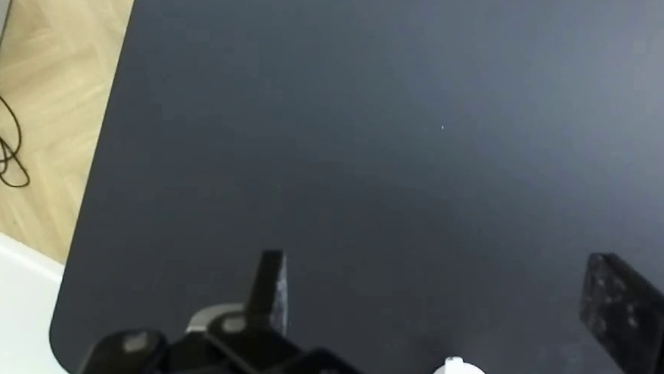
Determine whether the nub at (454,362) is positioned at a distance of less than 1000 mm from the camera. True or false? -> True
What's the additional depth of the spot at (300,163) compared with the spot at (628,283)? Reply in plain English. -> The spot at (300,163) sits deeper in the scene than the spot at (628,283), by 464 mm.
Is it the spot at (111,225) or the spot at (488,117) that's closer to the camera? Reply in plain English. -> In the comparison between the spot at (111,225) and the spot at (488,117), the closer to the camera is the spot at (488,117).
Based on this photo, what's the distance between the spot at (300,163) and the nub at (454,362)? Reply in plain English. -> The spot at (300,163) and the nub at (454,362) are 256 mm apart.
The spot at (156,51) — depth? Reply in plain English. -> From the viewpoint of this photo, the spot at (156,51) is 614 mm away.
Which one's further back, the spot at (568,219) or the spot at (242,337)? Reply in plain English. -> Between the spot at (568,219) and the spot at (242,337), the one lying at greater depth is the spot at (568,219).
